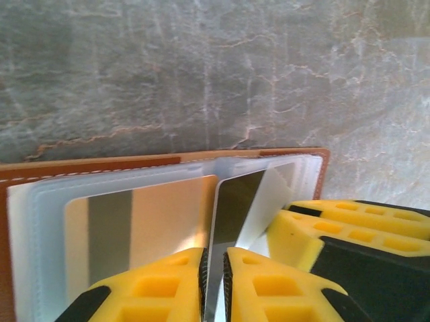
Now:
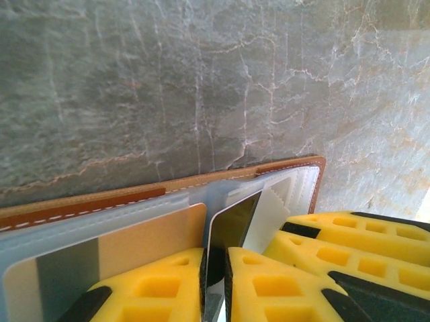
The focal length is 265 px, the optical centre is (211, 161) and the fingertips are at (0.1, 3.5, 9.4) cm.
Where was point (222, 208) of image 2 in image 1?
[229, 176]
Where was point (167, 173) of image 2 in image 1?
[180, 145]
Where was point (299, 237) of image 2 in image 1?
[301, 215]
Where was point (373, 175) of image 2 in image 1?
[386, 177]
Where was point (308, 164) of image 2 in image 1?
[311, 153]
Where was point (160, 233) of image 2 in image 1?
[178, 195]
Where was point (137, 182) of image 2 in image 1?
[155, 150]
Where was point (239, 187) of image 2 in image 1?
[245, 161]
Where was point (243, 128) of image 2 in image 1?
[247, 114]
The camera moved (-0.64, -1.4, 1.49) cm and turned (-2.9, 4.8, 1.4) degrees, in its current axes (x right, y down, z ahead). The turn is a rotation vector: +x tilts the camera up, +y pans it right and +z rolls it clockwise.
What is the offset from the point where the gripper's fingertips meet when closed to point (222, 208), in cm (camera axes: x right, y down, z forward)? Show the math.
Match in image 1: (229, 176)
Lens distortion: small
Without the rotation = (229, 176) rotated by (2.9, -4.8, -1.4) degrees = (207, 162)
Shift in y = 162 - 208 = -46 px
Pixels from centre = 162 - 161 = 1 px
Depth = (focal length × move down - pixels from centre × move ahead) / shift = (265 × (-1.4) - 1 × 1.49) / (-46) = (-371 - 1.49) / (-46) = -372.49 / (-46) = 8.1 cm
Right of the camera = (x - centre x) × depth / focal length = (222 - 211) × 8.1 / 265 = 0.3 cm
Down from the camera = (y - centre y) × depth / focal length = (208 - 161) × 8.1 / 265 = 1.4 cm
Offset = (right, down, depth) - fingertips = (0.3, 1.4, 8.1) - (0.1, 3.5, 9.4) = (0.2, -2.1, -1.3) cm
Between the fingers? no
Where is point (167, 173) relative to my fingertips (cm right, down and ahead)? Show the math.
Match in image 1: (180, 145)
Lens distortion: small
Without the rotation = (180, 145) rotated by (2.9, -4.8, -1.4) degrees = (156, 132)
Shift in y = 132 - 173 = -41 px
Pixels from centre = 132 - 161 = -29 px
Depth = (focal length × move down - pixels from centre × move ahead) / shift = (265 × (-1.4) - (-29) × 1.49) / (-41) = (-371 - (-43.21)) / (-41) = -327.79 / (-41) = 8.0 cm
Right of the camera = (x - centre x) × depth / focal length = (167 - 211) × 8.0 / 265 = -1.3 cm
Down from the camera = (y - centre y) × depth / focal length = (173 - 161) × 8.0 / 265 = 0.4 cm
Offset = (right, down, depth) - fingertips = (-1.3, 0.4, 8.0) - (0.1, 3.5, 9.4) = (-1.4, -3.1, -1.4) cm
Between the fingers? no
